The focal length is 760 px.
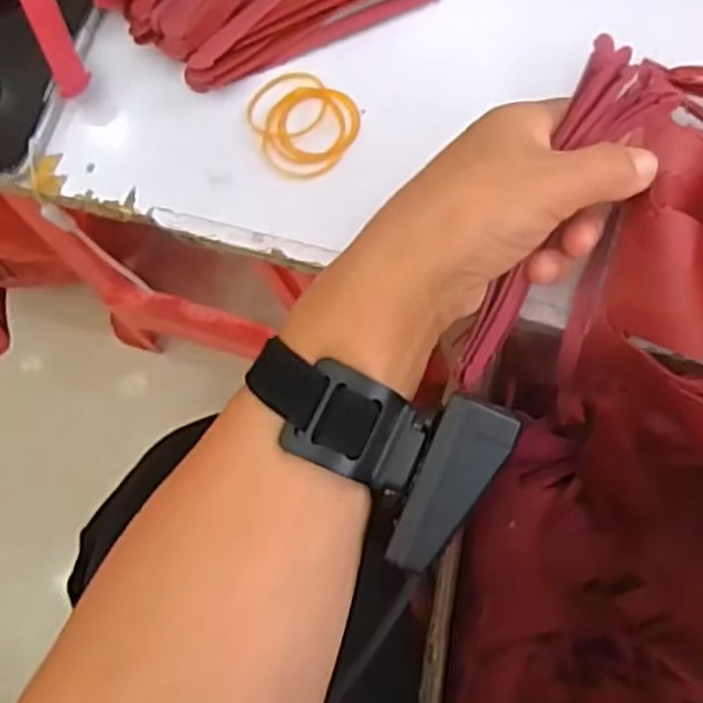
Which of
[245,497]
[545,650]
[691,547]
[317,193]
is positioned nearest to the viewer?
[245,497]

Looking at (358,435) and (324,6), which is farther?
(324,6)

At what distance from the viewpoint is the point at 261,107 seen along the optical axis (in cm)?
41.4

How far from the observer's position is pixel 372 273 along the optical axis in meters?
0.283

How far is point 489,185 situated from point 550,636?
44.3 centimetres

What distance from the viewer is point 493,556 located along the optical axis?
64.0 cm

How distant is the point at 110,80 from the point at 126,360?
0.551m

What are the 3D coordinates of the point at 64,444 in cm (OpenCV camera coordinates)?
(-31.5, 9.8, 93.9)

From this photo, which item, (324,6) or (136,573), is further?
(324,6)

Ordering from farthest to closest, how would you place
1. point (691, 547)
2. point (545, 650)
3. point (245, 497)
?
point (691, 547), point (545, 650), point (245, 497)

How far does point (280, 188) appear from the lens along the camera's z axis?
40.3cm

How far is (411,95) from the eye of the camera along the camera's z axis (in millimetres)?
404

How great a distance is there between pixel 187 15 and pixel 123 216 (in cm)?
11.5

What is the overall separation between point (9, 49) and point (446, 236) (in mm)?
333

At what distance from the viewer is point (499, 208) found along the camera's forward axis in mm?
282

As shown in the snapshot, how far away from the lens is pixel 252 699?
0.272 m

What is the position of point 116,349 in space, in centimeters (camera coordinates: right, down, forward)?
(-26.8, -0.9, 95.2)

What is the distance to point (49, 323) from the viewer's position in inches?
37.49

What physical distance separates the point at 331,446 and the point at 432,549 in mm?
58

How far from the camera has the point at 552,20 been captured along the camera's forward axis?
40.1cm

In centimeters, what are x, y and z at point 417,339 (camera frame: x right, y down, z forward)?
(2.7, -0.6, 29.8)

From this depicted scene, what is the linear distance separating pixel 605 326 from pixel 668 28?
18.3 cm

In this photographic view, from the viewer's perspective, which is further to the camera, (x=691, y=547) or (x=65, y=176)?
(x=691, y=547)
